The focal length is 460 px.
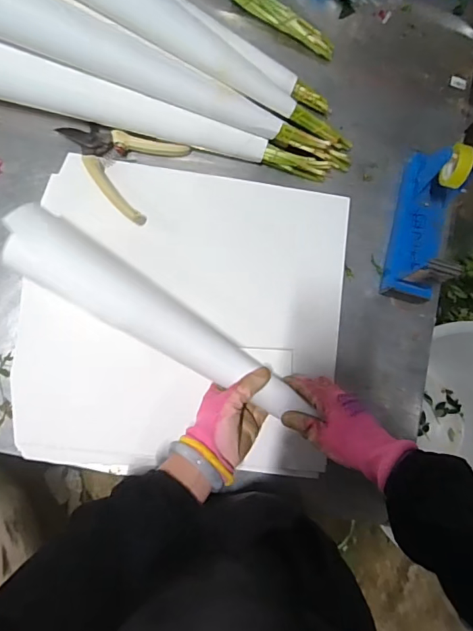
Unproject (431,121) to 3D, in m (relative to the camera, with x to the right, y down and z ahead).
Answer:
(0.293, -0.291, 0.677)

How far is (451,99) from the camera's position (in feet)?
2.239

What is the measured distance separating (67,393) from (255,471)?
0.833 feet

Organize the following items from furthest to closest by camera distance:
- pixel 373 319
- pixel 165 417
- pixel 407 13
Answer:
pixel 407 13
pixel 373 319
pixel 165 417

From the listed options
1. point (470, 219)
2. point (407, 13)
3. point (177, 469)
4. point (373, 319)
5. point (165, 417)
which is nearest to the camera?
point (177, 469)

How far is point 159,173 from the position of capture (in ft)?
1.996

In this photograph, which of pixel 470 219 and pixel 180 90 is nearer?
pixel 180 90

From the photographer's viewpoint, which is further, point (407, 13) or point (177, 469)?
point (407, 13)

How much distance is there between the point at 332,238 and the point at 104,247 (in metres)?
0.297

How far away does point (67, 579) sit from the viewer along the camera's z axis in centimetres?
33.2

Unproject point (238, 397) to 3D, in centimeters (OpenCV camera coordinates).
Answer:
(0.3, 8.4, 46.9)

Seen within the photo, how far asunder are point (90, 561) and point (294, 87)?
1.955 ft

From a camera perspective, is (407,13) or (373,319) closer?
(373,319)

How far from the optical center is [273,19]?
25.44 inches

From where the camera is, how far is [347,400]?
473mm

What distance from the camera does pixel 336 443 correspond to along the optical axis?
45.6 centimetres

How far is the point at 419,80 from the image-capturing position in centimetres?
68.4

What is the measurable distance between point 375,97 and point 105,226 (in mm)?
434

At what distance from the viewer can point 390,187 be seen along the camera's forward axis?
2.136 feet

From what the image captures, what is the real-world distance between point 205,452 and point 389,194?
0.447 metres

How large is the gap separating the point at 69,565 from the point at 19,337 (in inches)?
12.47

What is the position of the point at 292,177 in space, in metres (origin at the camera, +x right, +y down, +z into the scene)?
(0.078, -0.192, 0.636)

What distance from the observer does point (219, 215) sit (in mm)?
609
